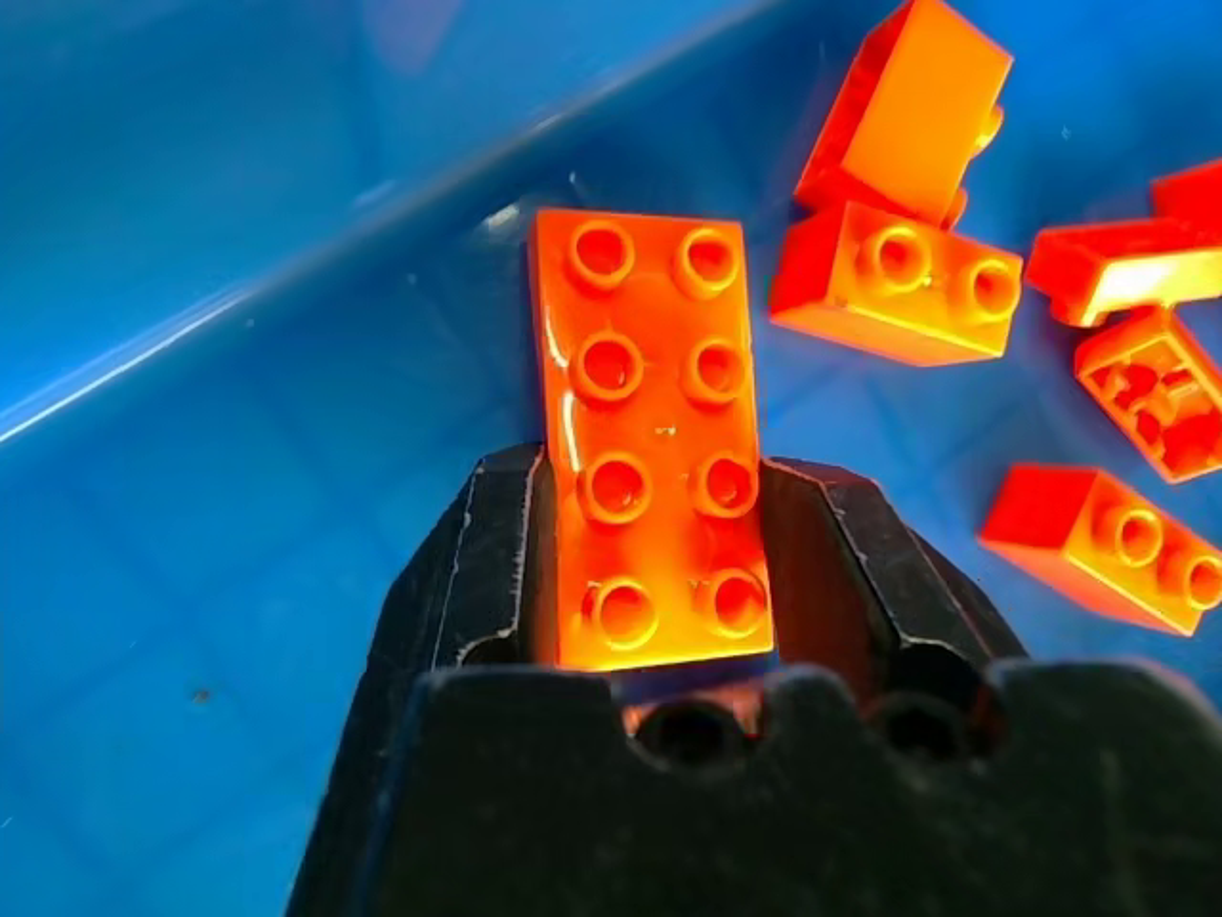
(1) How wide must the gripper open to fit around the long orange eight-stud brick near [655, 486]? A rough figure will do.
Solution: 3 centimeters
